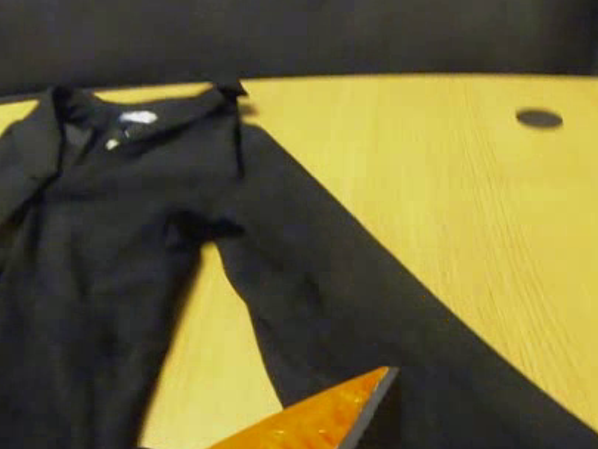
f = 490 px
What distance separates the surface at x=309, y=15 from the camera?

0.760 m.

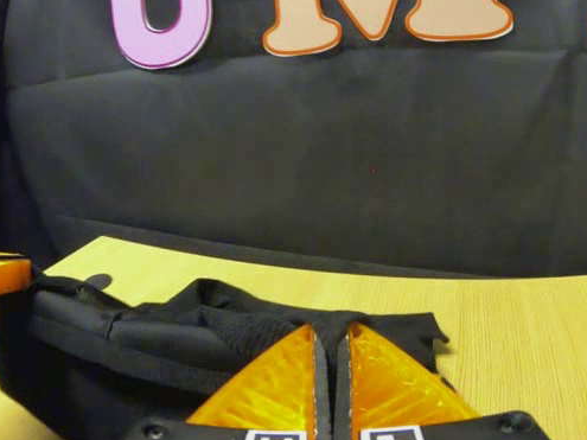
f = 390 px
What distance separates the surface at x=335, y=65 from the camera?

0.503 m.

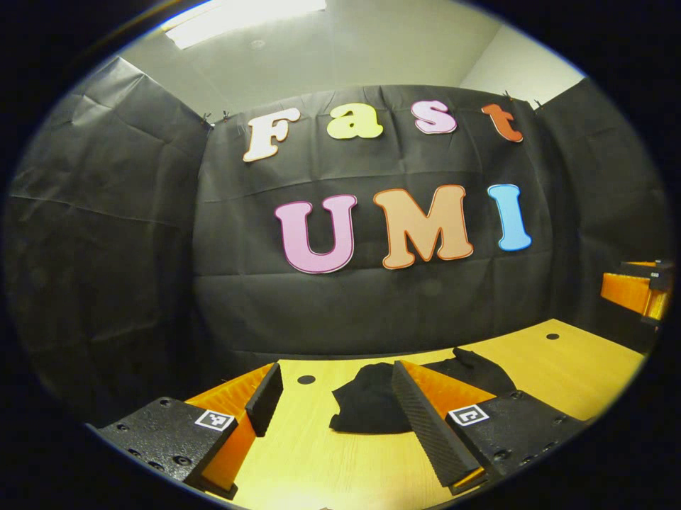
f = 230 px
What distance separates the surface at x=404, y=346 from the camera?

0.706 m.

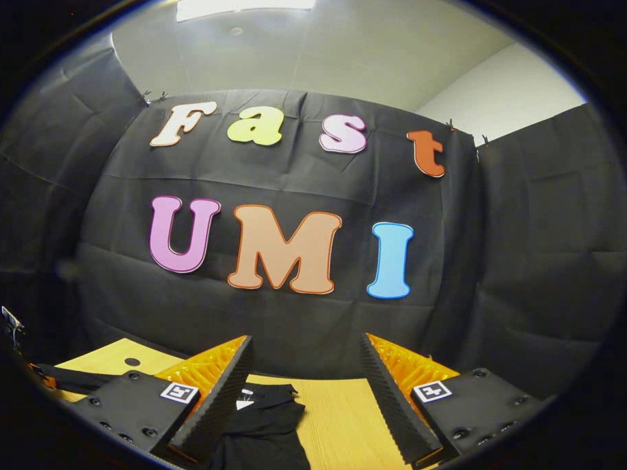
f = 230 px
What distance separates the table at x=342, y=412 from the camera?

0.426 m.

